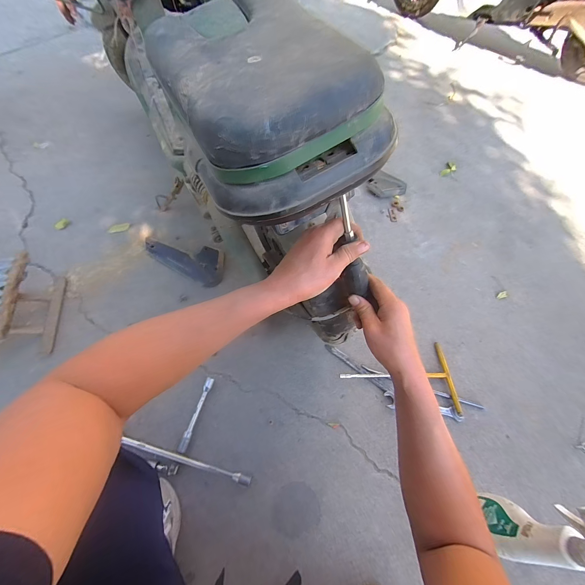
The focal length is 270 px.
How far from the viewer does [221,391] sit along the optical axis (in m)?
0.662

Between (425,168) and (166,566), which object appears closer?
(166,566)

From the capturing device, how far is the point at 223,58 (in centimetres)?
22.2

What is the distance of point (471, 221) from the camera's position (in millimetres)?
928

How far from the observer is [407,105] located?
4.225ft

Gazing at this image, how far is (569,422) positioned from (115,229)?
4.565 ft

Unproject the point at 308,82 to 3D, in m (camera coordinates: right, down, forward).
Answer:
(0.011, -0.144, 0.184)

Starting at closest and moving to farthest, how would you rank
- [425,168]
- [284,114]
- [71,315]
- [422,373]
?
[284,114] < [422,373] < [71,315] < [425,168]

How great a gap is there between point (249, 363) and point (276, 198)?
0.554 m

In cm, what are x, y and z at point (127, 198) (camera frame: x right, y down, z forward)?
(-58.5, -33.1, 94.6)

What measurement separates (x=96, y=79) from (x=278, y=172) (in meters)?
1.651

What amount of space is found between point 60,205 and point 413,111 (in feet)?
4.938

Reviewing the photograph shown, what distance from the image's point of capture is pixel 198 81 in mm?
221

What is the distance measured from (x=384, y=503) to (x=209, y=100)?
0.730m

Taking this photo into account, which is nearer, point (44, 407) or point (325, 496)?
point (44, 407)

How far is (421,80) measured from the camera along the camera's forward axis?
1.315m

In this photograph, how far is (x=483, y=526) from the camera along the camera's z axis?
11.74 inches

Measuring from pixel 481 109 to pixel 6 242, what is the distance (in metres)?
1.904

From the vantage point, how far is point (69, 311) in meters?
0.742

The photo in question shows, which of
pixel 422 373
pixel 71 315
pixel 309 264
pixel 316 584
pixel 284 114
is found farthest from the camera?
pixel 71 315

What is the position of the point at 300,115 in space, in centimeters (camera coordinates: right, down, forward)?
(0.6, -12.0, 18.2)

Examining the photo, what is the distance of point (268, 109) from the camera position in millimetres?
182
